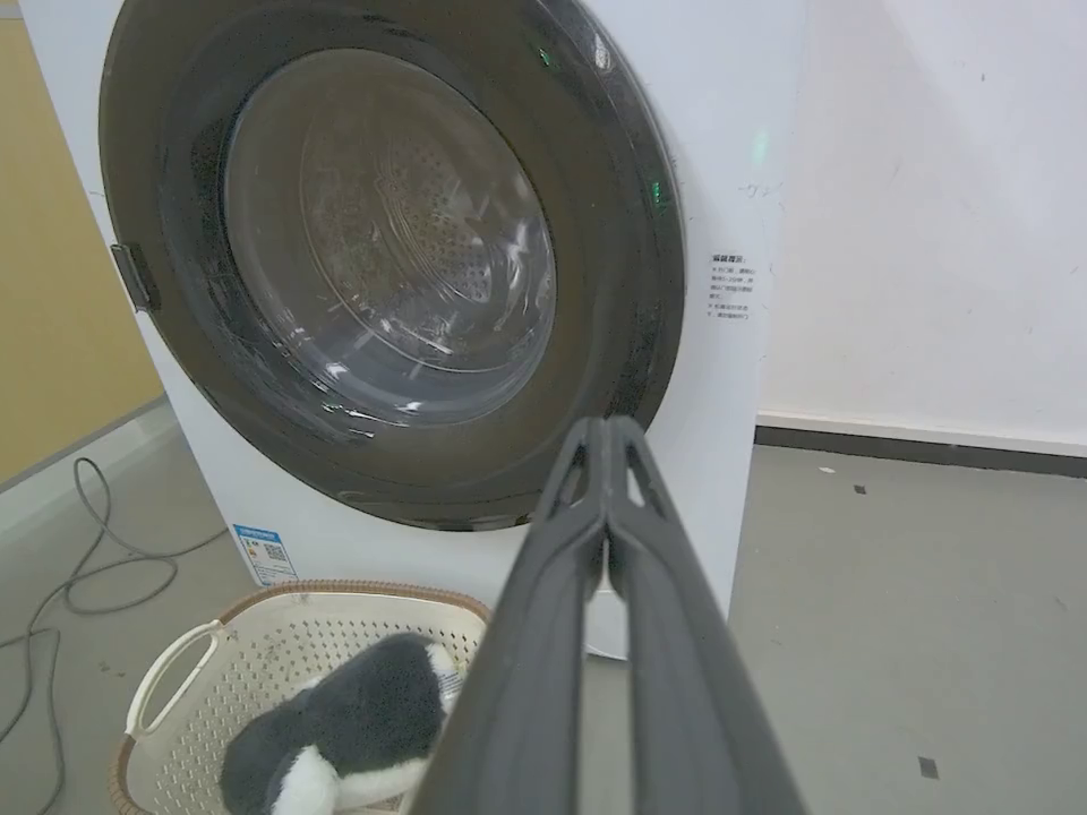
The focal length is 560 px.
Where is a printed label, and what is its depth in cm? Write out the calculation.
Position in the image: (730, 275)
Edge pixels: (728, 320), (734, 254)
Apparent size = √((734 - 728)² + (320 - 254)²) = 66 px
True size ≈ 4.7 cm
Distance = focal length · true size / apparent size = 560 · 4.7 / 66 = 39.9 cm
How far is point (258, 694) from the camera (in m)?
0.586
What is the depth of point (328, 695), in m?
0.518
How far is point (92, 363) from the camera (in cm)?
104.2
